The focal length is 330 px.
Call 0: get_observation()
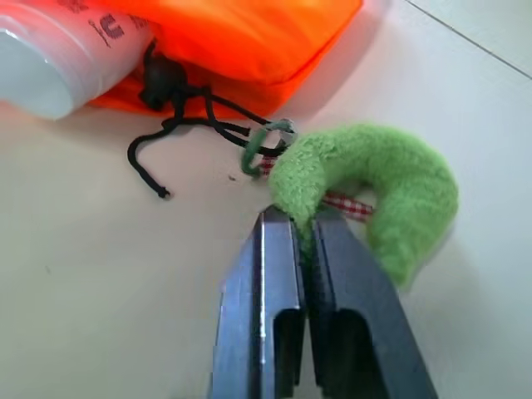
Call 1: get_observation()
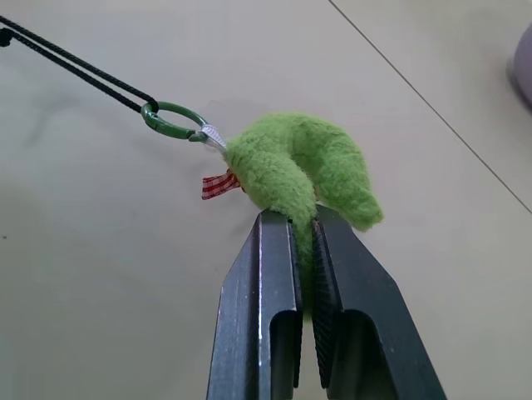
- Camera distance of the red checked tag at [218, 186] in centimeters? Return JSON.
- {"value_cm": 12.1}
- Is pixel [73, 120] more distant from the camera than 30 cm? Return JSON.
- {"value": false}
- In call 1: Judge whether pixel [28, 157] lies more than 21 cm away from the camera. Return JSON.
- {"value": false}
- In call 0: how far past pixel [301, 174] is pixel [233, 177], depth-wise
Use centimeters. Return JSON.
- {"value_cm": 3.1}
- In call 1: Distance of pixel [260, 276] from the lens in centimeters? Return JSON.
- {"value_cm": 6.5}
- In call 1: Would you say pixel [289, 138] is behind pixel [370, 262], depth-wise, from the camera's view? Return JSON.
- {"value": true}
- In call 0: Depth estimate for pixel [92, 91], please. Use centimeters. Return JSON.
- {"value_cm": 10.8}
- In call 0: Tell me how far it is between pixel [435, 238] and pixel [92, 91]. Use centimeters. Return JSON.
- {"value_cm": 11.8}
